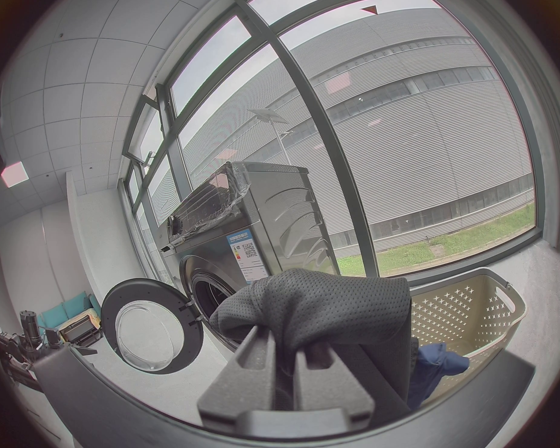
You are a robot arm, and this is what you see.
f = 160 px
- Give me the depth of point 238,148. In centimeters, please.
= 113
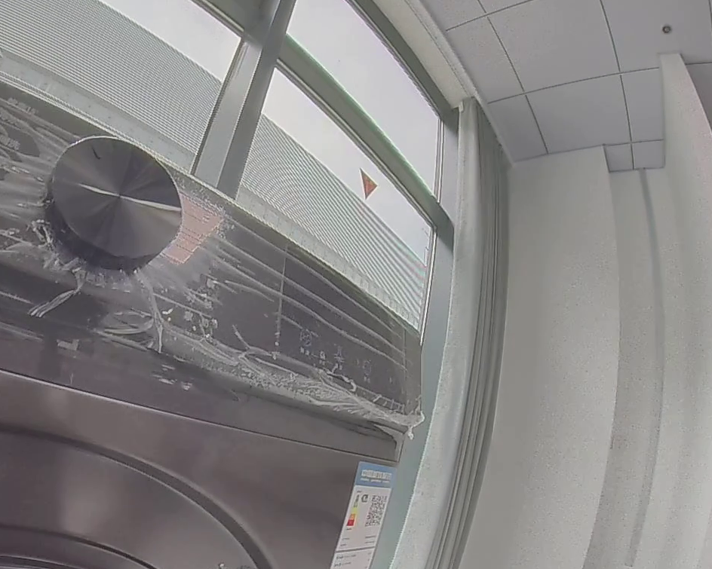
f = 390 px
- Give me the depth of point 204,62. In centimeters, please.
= 114
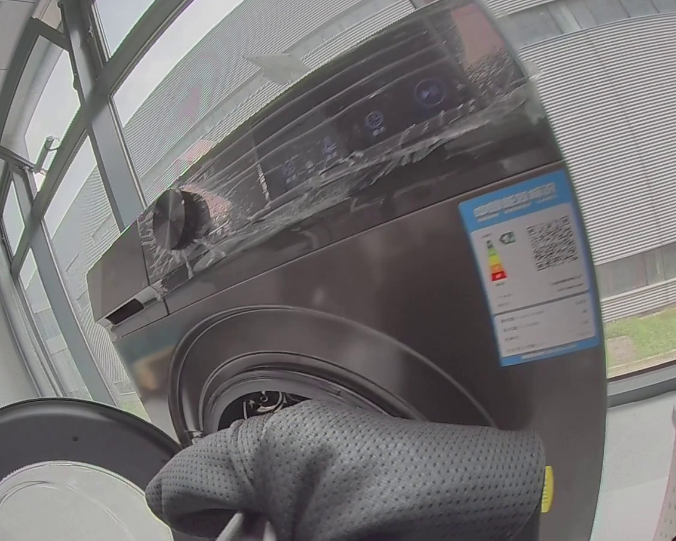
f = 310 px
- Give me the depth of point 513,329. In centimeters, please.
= 18
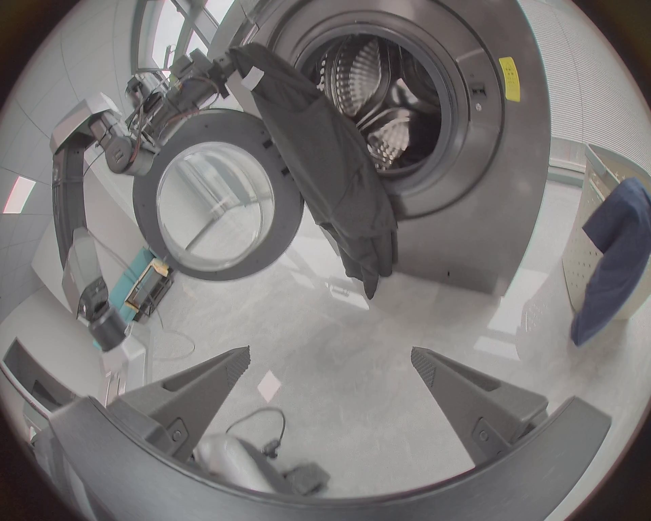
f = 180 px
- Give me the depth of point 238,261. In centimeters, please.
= 46
